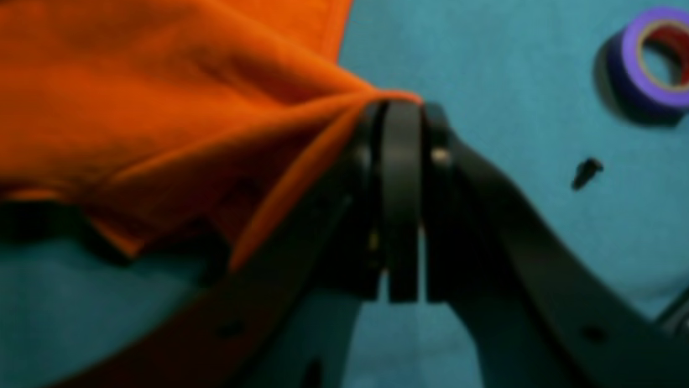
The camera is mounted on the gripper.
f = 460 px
**Question:** depth from camera for the spot at column 69, row 195
Answer in cm.
**Answer:** I'd say 18.1 centimeters.

**Question:** distance from the spot at column 609, row 114 to the spot at column 328, row 26? Answer in cm.
**Answer:** Close to 14.5 centimeters.

**Question:** How far does the spot at column 328, row 26 lie from the point of view of this shot? Answer in cm.
**Answer:** About 21.2 centimeters.

**Question:** Of the spot at column 70, row 249 and the spot at column 180, row 56, which sits deeper in the scene?
**Answer:** The more distant is the spot at column 70, row 249.

**Question:** Quick check: how far is the spot at column 672, row 72 from the spot at column 504, row 249? Answer in cm.
**Answer:** Approximately 21.5 centimeters.

**Question:** camera to the spot at column 672, row 72 distance pls
Answer in cm.
**Answer:** The camera is 21.2 centimeters from the spot at column 672, row 72.

